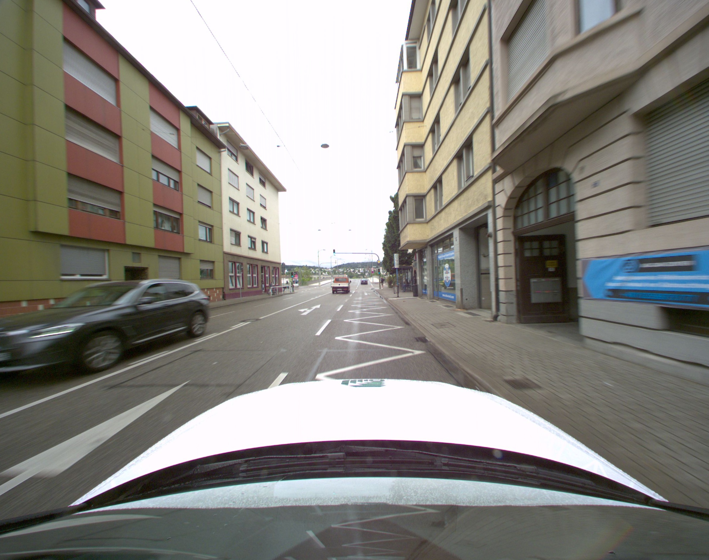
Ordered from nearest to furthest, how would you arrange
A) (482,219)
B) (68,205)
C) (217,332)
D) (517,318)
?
(517,318) < (217,332) < (482,219) < (68,205)

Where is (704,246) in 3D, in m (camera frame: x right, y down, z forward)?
(4.10, -0.37, 3.16)

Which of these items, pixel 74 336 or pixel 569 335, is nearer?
pixel 74 336

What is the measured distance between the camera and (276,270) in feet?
132

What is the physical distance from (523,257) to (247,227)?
2854cm

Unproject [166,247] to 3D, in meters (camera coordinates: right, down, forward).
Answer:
(-12.34, -1.92, 16.97)

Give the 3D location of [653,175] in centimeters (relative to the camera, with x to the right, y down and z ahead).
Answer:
(434, -150, 392)

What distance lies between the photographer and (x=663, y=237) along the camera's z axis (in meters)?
3.58

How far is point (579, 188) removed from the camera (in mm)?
4940

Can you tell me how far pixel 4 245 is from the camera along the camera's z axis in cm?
950

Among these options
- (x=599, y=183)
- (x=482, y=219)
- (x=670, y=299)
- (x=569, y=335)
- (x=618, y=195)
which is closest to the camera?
(x=670, y=299)

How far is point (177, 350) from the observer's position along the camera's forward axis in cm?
600

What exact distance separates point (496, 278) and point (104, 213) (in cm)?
1817

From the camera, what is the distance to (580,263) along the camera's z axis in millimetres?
4981

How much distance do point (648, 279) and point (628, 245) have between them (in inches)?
23.0

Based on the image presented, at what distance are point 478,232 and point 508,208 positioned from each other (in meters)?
3.63

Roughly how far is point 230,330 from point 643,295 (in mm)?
9520

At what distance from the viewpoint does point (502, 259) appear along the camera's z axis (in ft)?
25.5

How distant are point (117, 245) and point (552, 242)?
19.2m

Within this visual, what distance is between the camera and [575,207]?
5.03 m

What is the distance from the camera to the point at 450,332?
7.20 m

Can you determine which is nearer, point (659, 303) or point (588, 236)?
point (659, 303)
